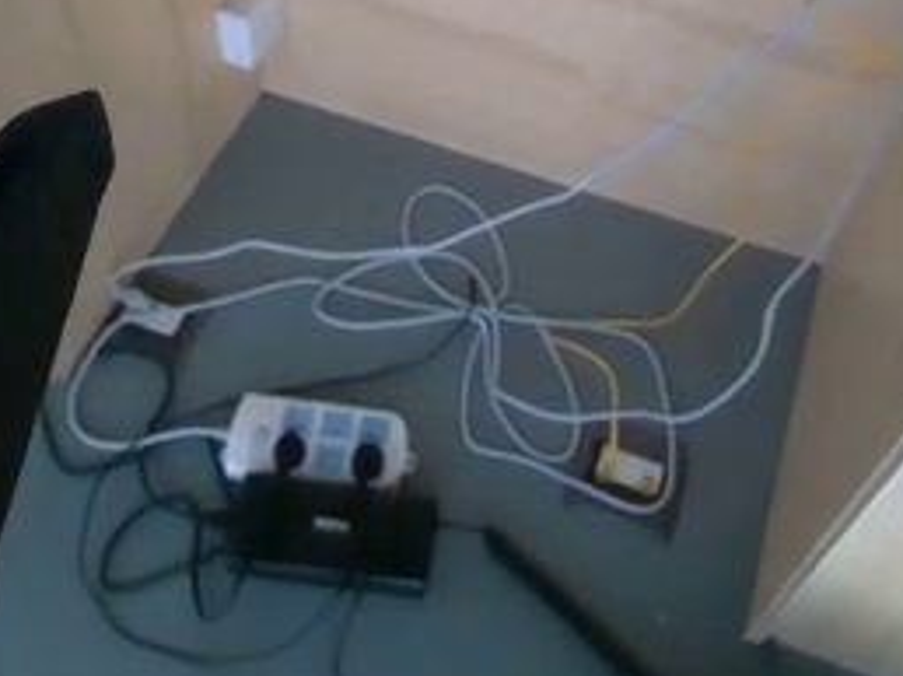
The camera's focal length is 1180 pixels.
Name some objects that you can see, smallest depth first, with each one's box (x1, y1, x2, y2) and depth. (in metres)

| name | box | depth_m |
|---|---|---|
| black power adapter | [228, 473, 438, 595] | 1.088 |
| white power strip | [220, 392, 416, 490] | 1.147 |

